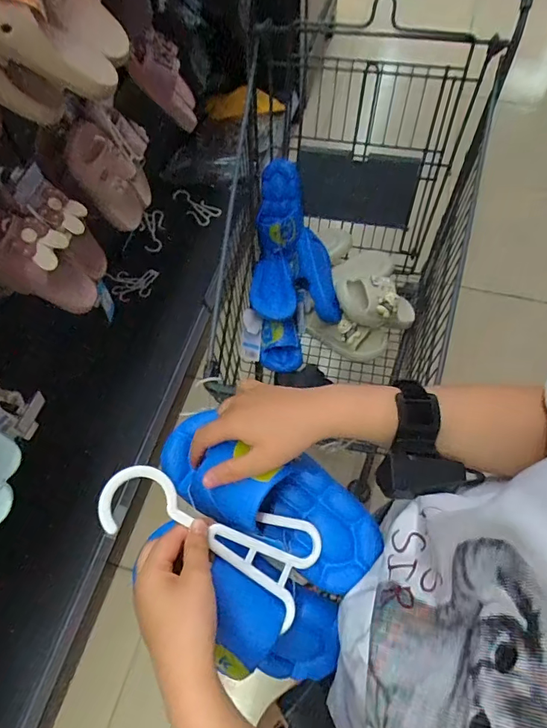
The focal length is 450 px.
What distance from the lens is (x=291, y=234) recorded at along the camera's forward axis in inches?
38.95

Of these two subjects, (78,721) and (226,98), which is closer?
(78,721)

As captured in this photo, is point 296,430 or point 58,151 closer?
point 296,430

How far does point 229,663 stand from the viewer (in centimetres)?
36.3

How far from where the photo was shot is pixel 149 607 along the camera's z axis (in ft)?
1.034

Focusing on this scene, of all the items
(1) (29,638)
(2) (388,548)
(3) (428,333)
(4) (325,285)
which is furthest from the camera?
(1) (29,638)

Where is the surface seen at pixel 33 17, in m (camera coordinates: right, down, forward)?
(-0.282, -0.407, 0.523)

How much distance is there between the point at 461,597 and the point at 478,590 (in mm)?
25

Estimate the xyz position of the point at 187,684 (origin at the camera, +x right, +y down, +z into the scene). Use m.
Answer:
(-0.054, 0.204, 0.283)

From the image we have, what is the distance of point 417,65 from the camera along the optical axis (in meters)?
0.848

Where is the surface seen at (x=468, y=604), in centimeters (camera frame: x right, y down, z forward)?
(10.7, 13.2, 24.4)

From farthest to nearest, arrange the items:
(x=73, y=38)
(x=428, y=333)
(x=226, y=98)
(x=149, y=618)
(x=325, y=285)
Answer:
(x=226, y=98), (x=325, y=285), (x=428, y=333), (x=73, y=38), (x=149, y=618)

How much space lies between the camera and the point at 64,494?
3.819 feet

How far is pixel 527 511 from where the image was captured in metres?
0.221

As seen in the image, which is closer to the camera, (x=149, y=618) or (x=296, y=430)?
(x=149, y=618)

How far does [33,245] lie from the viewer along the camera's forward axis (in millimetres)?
774

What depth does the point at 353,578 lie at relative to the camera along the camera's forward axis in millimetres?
415

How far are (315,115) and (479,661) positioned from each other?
1.072m

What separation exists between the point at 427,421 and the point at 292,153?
2.702 ft

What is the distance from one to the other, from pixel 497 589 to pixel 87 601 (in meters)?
1.243

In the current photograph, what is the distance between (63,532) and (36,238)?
76.9cm

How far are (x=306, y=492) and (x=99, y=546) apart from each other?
978mm

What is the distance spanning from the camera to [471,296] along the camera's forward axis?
170.0cm
